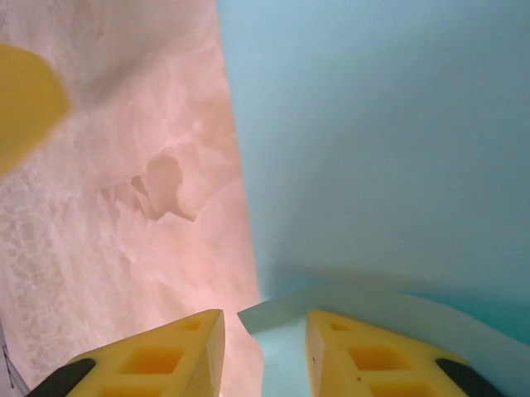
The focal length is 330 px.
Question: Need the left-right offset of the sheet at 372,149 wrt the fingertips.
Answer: 2.4 cm right

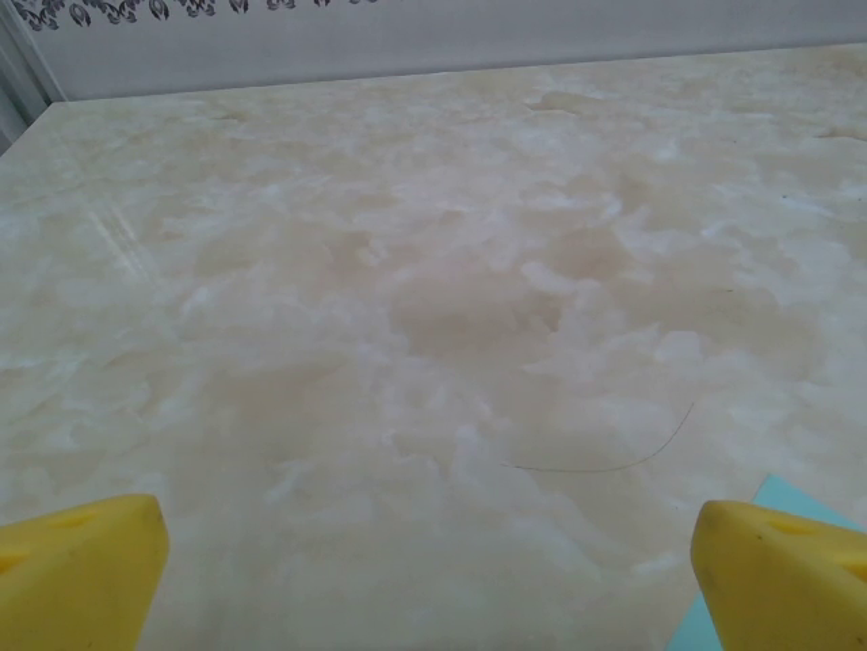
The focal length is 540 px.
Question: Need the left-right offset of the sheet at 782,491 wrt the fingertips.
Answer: 11.2 cm right

